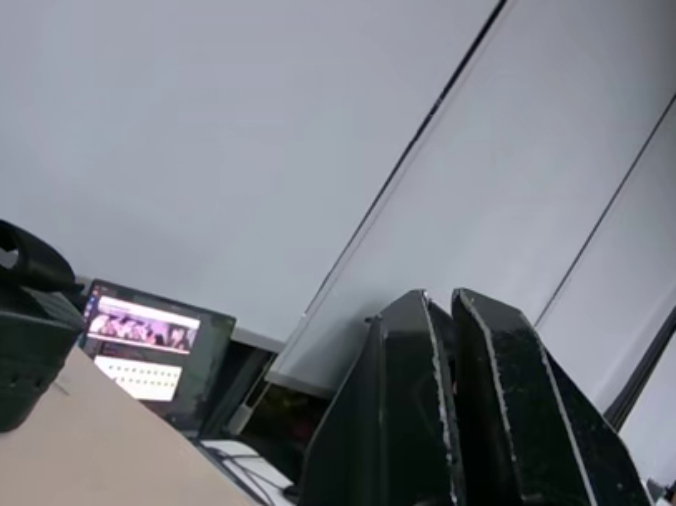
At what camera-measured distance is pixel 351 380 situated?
0.071 metres

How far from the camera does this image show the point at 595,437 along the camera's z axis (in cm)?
6.4

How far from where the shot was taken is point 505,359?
0.230 ft

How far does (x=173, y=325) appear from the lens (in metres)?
1.074

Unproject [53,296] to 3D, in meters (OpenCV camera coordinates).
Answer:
(-0.228, 0.035, 0.545)

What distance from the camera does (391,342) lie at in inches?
2.88

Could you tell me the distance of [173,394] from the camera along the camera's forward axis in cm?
110.8

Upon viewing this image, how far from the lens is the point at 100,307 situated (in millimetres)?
913

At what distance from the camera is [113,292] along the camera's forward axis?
3.057 ft

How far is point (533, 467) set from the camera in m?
0.059
